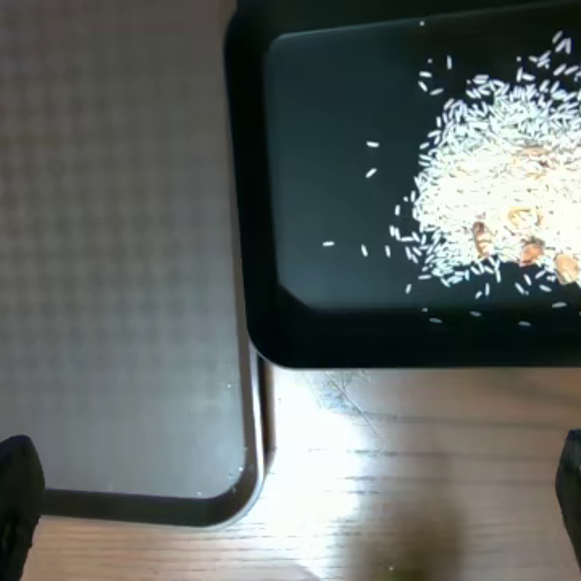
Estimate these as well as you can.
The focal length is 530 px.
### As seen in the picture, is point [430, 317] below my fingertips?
No.

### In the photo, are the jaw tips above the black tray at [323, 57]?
No.

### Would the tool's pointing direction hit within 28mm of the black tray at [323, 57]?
No.

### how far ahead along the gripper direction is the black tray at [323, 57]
23.5cm.

